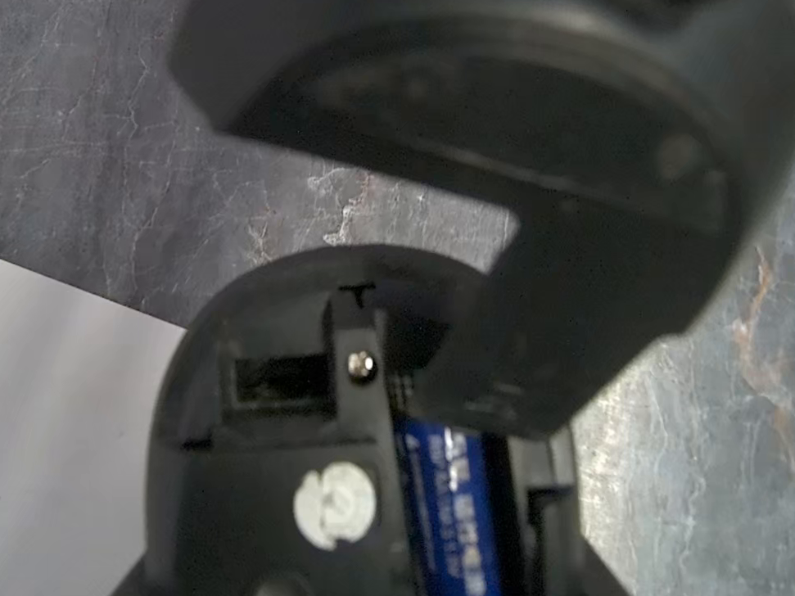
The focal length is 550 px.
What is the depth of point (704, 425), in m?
0.208
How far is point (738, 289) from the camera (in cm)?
22.3
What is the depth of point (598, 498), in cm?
20.1
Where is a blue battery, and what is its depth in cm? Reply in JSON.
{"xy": [444, 485], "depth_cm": 7.1}
